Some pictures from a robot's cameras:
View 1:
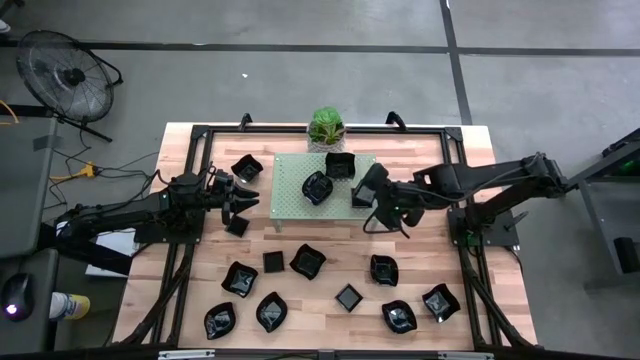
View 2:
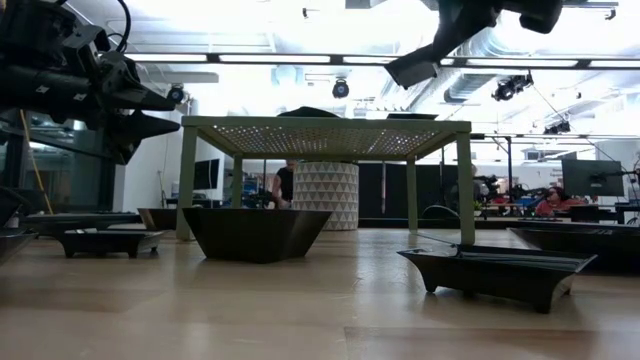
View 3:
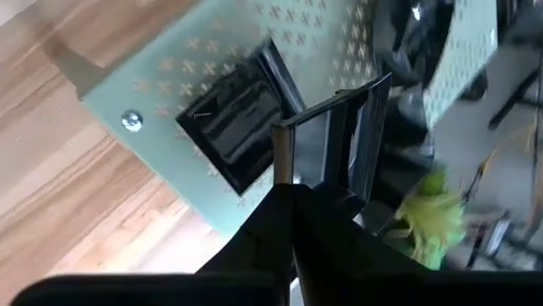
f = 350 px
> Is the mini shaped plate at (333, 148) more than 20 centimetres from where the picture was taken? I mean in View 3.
Nope.
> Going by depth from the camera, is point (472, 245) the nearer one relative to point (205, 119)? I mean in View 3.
Nope.
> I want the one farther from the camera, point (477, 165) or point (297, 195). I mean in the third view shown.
Point (477, 165).
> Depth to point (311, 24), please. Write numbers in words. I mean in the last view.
Twenty centimetres.
